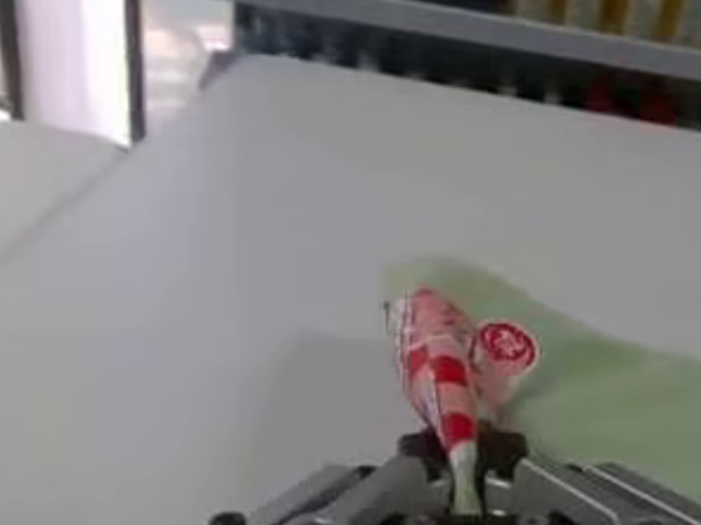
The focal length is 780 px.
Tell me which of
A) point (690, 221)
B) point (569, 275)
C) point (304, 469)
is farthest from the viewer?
point (690, 221)

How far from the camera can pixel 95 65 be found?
1.949 m

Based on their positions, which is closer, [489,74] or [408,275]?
[408,275]

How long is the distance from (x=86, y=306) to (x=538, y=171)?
0.269m

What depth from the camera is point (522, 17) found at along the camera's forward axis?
3.369ft

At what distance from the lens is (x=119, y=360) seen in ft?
0.944

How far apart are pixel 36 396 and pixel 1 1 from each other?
1853 millimetres

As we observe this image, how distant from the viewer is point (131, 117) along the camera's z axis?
43.83 inches

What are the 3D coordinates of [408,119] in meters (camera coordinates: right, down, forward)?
(0.038, -0.093, 0.504)

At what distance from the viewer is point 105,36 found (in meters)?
1.906

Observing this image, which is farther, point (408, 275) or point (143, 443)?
point (408, 275)

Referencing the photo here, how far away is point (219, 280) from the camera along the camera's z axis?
336mm

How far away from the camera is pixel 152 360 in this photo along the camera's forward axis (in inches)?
11.38

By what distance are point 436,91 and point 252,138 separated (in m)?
0.157

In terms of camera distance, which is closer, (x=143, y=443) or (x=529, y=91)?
(x=143, y=443)

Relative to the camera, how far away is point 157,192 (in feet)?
1.293

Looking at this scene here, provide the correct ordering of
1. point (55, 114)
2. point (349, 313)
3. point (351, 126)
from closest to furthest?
point (349, 313)
point (351, 126)
point (55, 114)

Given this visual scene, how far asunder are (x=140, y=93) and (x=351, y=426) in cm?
92.5

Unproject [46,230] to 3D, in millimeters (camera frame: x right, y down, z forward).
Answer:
(-133, -14, 355)

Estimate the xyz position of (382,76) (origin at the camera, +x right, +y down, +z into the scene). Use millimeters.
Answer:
(24, -134, 563)

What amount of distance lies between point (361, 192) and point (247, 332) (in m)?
0.132

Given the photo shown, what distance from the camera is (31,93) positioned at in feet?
6.631

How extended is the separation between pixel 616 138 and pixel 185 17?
144.7cm
